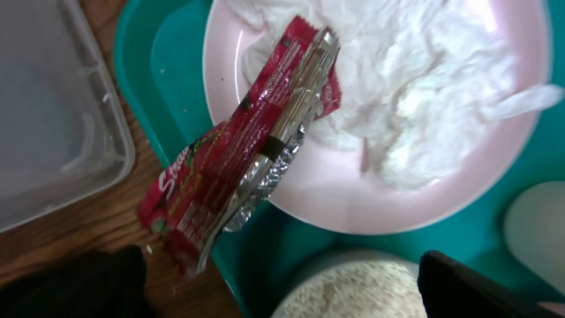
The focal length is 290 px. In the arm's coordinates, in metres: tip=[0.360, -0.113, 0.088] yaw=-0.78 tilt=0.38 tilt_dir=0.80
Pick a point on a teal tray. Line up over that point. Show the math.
Teal tray: at (259, 254)
Going straight down, the gripper lands at: (281, 210)
Offset right in the picture ≈ -0.014 m
Offset up in the picture ≈ -0.036 m
Picture right, in the arm's axes = (cos(yaw), sin(yaw)) = (cos(-0.78), sin(-0.78)) = (0.711, -0.703)
Picture up, in the arm's axes = (-sin(yaw), cos(yaw)) = (0.703, 0.711)
Move = offset right × picture right + offset up × picture up = -0.014 × (0.711, -0.703) + (-0.036) × (0.703, 0.711) = (-0.035, -0.016) m
Goal = tip + move = (0.360, -0.113) + (-0.035, -0.016) = (0.325, -0.129) m
Length of the move = √((-0.035)² + (-0.016)²) = 0.038 m
Lined up already (within 0.02 m)? 0.038 ≥ 0.02, so no
